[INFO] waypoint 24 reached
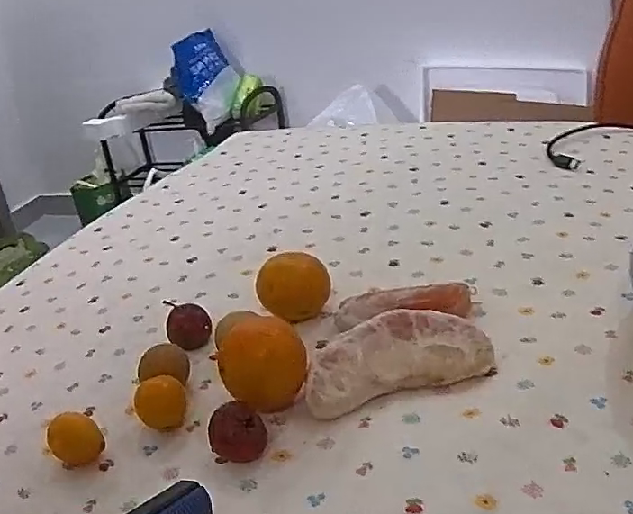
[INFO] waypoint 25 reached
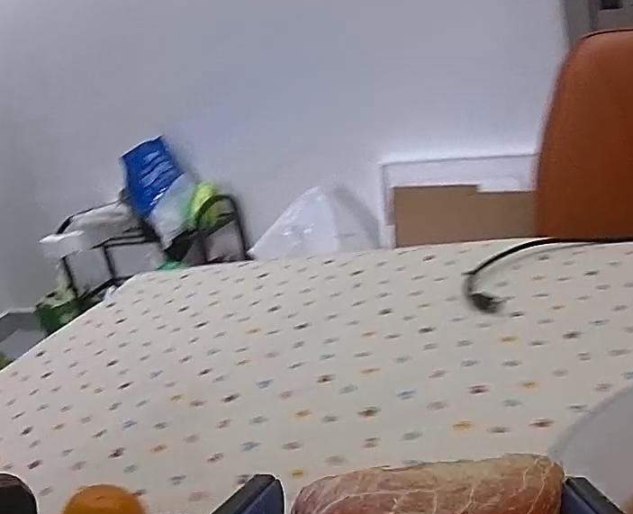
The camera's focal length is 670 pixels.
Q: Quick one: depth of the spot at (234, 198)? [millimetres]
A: Approximately 2027 millimeters.
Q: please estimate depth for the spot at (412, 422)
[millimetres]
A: Approximately 316 millimeters.
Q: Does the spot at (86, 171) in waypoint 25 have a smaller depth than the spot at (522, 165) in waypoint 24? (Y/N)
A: N.
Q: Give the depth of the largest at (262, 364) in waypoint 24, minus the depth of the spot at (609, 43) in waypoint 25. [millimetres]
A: -298 millimeters.
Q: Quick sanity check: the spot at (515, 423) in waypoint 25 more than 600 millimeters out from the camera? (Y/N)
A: N.
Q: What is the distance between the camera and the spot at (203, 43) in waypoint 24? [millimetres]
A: Approximately 2006 millimeters.
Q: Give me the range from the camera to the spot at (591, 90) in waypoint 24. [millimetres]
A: Approximately 1657 millimeters.
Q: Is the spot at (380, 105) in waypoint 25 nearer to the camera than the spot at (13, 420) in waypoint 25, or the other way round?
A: The spot at (13, 420) in waypoint 25.
